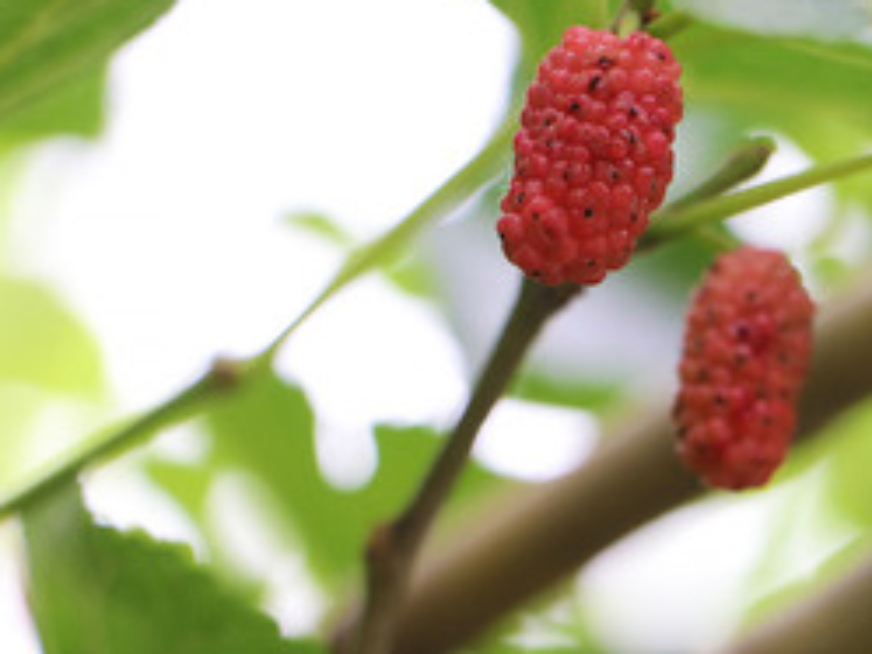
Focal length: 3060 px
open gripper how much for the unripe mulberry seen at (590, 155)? 1.4 centimetres.
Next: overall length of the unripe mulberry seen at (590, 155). 2.3 centimetres.
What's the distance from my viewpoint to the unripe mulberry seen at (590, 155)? 26.1 centimetres.
